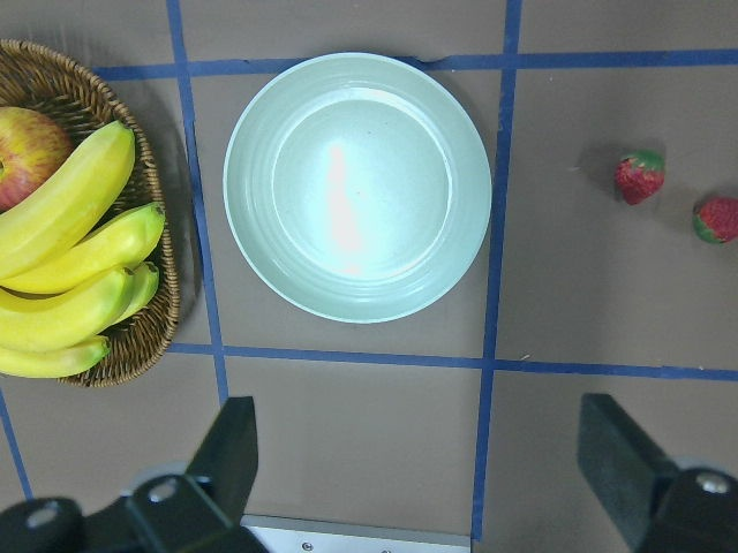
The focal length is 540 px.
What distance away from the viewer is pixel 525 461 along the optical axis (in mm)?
482

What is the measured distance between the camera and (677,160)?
14.90 inches

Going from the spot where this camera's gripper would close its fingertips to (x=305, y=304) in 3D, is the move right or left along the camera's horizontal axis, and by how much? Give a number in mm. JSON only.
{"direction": "left", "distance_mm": 69}

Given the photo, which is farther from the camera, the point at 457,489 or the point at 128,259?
the point at 457,489

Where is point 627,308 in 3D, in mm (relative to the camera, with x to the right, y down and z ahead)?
(195, 26, 420)

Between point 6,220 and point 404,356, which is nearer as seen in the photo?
point 6,220

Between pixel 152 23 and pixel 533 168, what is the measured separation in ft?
0.973

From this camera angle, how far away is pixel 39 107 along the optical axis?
1.378 ft

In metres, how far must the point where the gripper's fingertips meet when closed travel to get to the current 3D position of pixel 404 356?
0.304

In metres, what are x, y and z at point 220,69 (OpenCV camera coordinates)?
(-0.116, -0.151, 0.397)

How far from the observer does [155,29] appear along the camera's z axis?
0.393m

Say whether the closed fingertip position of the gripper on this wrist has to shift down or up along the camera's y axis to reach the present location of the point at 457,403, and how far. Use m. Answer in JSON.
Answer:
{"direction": "down", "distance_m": 0.074}

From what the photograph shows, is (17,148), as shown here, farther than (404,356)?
No

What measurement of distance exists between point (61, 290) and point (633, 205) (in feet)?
1.410

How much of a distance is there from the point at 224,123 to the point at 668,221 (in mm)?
338

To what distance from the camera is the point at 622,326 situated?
0.426m

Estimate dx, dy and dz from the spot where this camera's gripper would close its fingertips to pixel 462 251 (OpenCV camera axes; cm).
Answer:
(5.2, -5.6, 24.1)

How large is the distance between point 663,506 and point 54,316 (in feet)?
1.374

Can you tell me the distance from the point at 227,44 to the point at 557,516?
491 millimetres

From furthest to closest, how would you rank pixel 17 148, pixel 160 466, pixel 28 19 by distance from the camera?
1. pixel 160 466
2. pixel 28 19
3. pixel 17 148

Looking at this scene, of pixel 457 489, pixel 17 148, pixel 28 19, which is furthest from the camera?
pixel 457 489

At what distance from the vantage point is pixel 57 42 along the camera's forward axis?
0.406 metres

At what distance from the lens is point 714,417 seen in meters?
0.444

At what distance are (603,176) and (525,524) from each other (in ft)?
1.081

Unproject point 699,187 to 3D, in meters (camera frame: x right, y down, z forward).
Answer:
(0.229, -0.062, 0.383)

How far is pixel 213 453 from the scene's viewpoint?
0.113 metres

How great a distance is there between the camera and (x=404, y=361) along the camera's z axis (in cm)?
46.2
